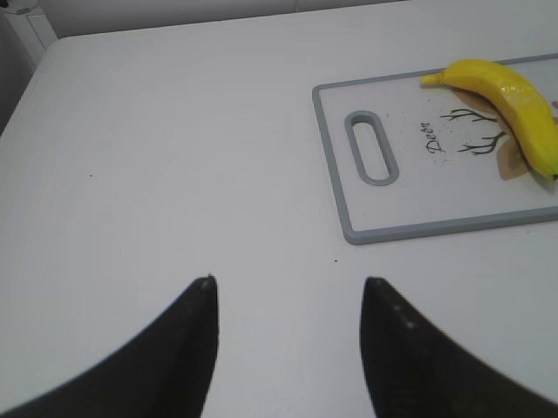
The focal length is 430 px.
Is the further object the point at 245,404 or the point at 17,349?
the point at 17,349

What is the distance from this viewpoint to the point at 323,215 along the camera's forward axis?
412mm

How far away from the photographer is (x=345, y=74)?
1.786ft

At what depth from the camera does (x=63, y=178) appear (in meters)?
0.47

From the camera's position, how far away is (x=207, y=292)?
105mm

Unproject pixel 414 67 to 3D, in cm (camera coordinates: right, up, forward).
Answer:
(16.7, 16.2, 54.0)

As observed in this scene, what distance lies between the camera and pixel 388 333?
0.09m

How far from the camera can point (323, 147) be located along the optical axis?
46.5 cm

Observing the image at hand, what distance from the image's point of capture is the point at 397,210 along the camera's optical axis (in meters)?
0.40

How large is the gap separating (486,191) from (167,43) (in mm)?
476

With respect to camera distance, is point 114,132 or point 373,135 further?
point 114,132

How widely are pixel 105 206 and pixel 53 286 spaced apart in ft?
0.30

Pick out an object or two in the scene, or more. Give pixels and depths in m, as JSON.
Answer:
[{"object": "banana", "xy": [514, 99], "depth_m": 0.436}, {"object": "cutting board", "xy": [349, 210], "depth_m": 0.407}]

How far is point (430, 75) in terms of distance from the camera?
515 millimetres

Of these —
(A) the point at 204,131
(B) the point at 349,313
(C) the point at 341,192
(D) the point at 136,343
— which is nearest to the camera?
(D) the point at 136,343

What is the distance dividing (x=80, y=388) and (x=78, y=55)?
2.175 feet

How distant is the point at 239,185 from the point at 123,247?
0.418ft

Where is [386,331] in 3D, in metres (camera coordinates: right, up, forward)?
(0.023, -0.030, 0.094)
